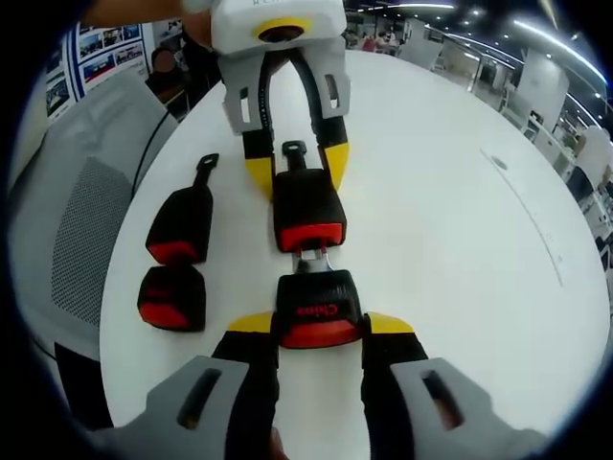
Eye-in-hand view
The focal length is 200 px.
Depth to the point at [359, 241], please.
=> Roughly 0.165 m.
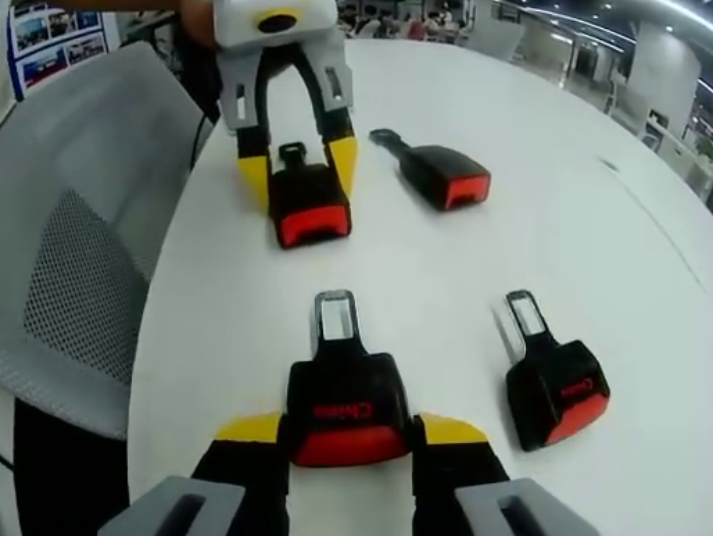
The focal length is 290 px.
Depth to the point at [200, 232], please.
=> Roughly 0.216 m.
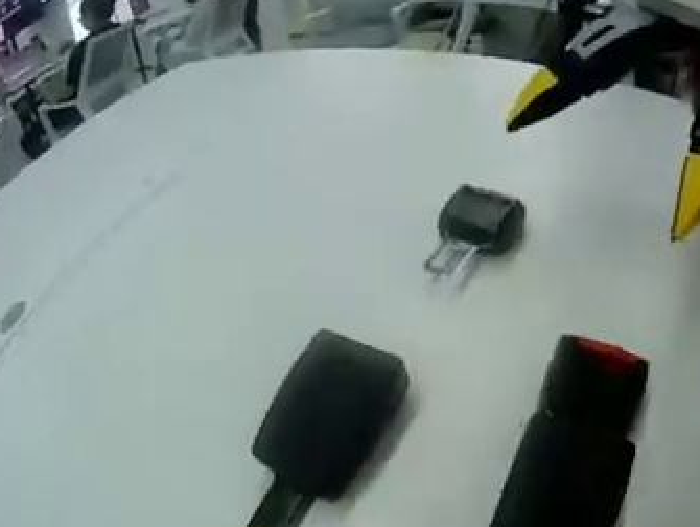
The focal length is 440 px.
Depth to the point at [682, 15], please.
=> Roughly 0.176 m.
